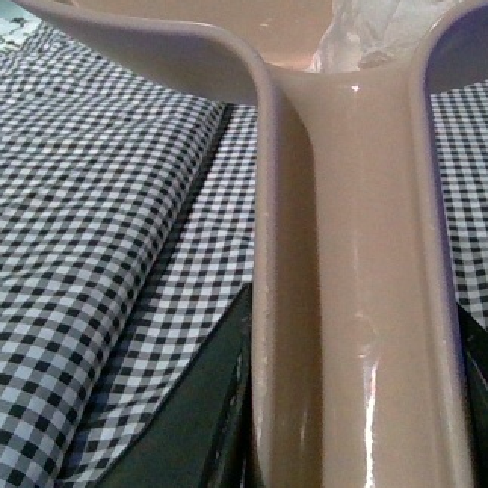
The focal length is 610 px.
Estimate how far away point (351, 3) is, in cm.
16.0
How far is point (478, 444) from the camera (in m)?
0.076
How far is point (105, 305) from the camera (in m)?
0.561
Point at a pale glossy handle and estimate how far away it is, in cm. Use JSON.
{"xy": [358, 387], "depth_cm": 8.5}
